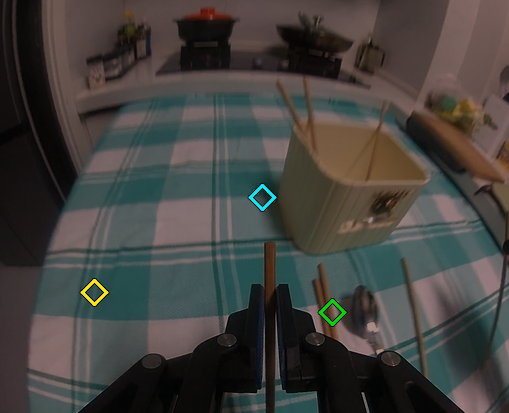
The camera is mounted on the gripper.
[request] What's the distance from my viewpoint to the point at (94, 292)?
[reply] I'd estimate 23.6cm.
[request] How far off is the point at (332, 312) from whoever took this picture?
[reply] It's about 24.6cm away.
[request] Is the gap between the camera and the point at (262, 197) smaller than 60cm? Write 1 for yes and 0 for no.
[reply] 1
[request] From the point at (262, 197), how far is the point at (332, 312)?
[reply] About 19.7cm.
